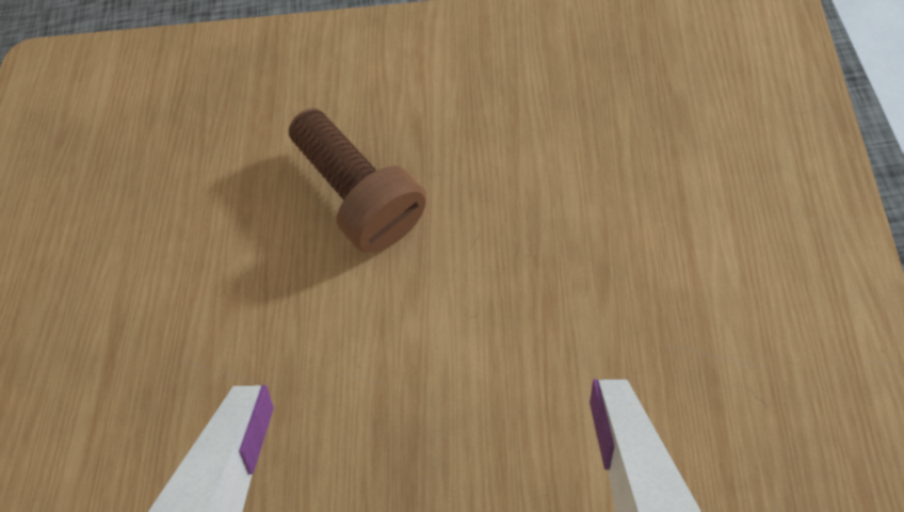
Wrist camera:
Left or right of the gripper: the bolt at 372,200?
left
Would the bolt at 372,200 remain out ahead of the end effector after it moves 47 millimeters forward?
yes
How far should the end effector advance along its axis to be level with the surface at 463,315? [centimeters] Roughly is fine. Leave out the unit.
9
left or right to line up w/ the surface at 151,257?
left
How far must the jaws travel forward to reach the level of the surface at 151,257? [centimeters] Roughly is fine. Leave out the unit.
13
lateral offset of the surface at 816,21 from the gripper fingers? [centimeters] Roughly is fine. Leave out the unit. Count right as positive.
18
